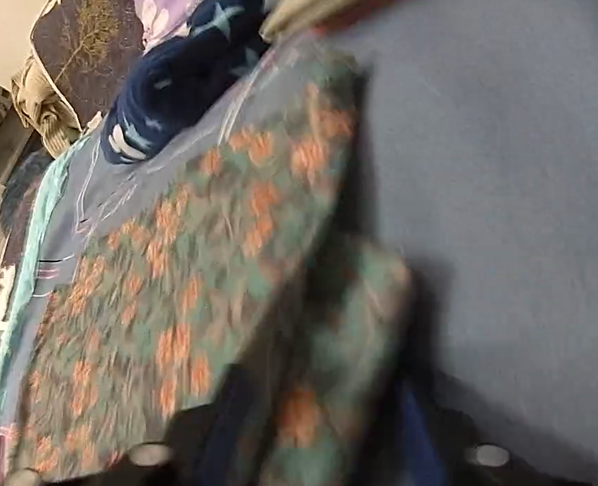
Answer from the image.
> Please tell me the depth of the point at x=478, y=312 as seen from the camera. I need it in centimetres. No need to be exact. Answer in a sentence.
The z-distance from the camera to the point at x=478, y=312 is 10 centimetres.
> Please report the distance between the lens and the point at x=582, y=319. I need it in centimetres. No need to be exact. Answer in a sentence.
The point at x=582, y=319 lies at roughly 8 centimetres from the camera.
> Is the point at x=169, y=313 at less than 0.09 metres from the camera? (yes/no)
No
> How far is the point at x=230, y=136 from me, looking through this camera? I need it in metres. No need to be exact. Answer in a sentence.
The camera is separated from the point at x=230, y=136 by 0.26 metres.
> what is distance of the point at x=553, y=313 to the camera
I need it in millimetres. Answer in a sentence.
Along the camera's viewing axis, the point at x=553, y=313 is 86 millimetres out.
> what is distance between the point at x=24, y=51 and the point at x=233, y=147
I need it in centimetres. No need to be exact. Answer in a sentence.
The straight-line distance between the point at x=24, y=51 and the point at x=233, y=147 is 178 centimetres.
